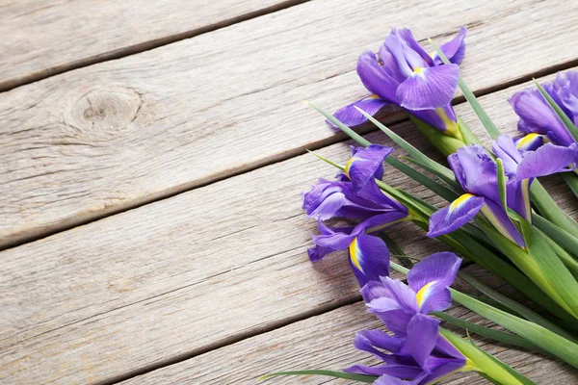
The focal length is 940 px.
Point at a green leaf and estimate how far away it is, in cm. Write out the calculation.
Position in the image: (325, 373)
Edge pixels: (260, 376), (377, 377)
Span in pixels = sqrt((377 - 260)^2 + (377 - 376)^2) = 117 px
Real span: about 7.0 cm
Depth = focal length * real span / span in pixels = 940 * 7.0 / 117 = 56.2 cm
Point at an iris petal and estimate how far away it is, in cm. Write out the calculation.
Position in the image: (429, 88)
Edge pixels: (398, 101), (459, 74)
Span in pixels = sqrt((459 - 398)^2 + (101 - 74)^2) = 67 px
Real span: about 4.3 cm
Depth = focal length * real span / span in pixels = 940 * 4.3 / 67 = 60.3 cm
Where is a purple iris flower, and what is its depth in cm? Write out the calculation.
Position in the image: (487, 184)
Edge pixels: (430, 222), (574, 143)
Span in pixels = sqrt((574 - 430)^2 + (222 - 143)^2) = 164 px
Real span: about 9.7 cm
Depth = focal length * real span / span in pixels = 940 * 9.7 / 164 = 55.6 cm
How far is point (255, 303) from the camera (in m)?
0.652
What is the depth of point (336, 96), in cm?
71.0
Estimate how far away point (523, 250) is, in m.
0.569
